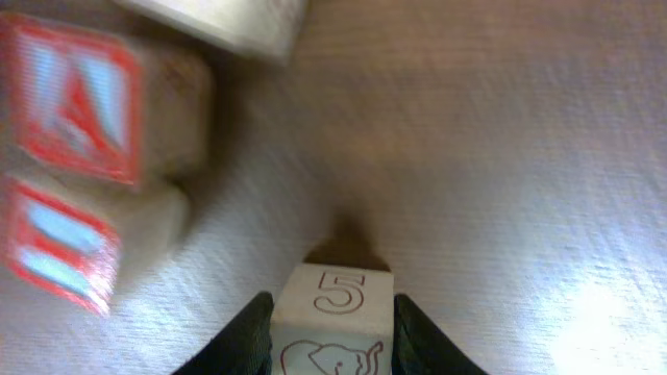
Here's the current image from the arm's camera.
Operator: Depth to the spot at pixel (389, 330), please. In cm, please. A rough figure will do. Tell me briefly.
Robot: Estimated at 7 centimetres.
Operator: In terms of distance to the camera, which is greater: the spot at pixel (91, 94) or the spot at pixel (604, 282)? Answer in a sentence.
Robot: The spot at pixel (604, 282) is the more distant one.
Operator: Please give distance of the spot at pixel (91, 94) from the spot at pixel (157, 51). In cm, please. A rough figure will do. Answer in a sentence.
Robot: They're about 2 centimetres apart.
